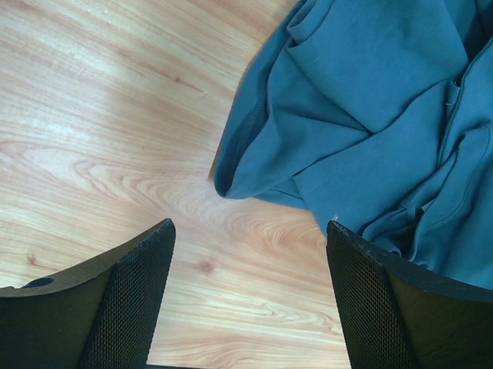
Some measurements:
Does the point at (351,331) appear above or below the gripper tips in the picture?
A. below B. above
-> A
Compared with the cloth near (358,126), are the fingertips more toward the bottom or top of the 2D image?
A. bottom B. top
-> A
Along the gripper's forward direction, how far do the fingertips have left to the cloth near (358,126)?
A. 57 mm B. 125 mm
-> B
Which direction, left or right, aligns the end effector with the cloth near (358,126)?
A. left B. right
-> B
